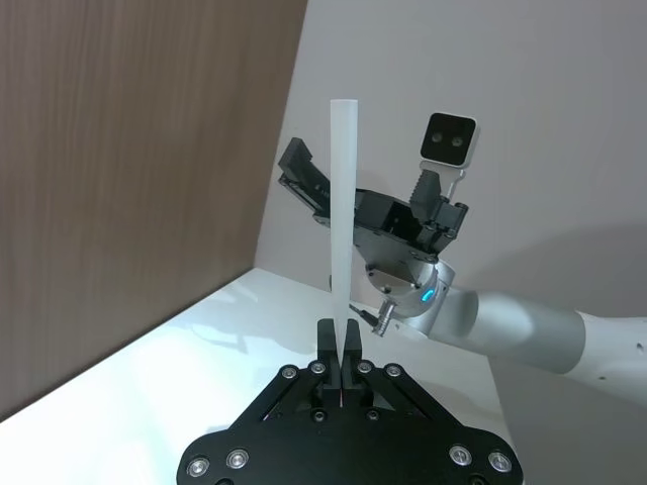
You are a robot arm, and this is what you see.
Query: what depth is the surface at (594, 198) at
Answer in centimeters. Leave out the unit.
Result: 67.0
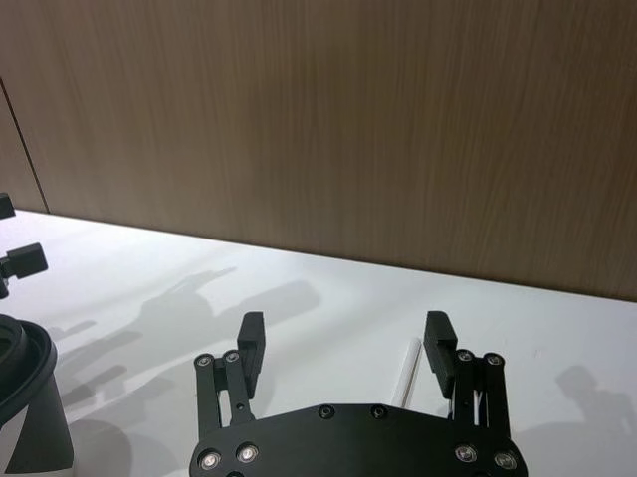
Query: what depth is the straw near (407, 369) at
Answer in centimeters. Leave out the unit.
Result: 31.0
